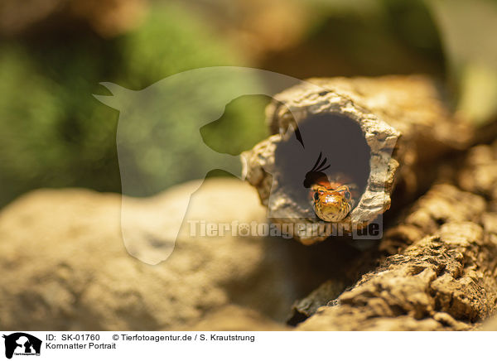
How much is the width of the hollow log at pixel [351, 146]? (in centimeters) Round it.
7 centimeters
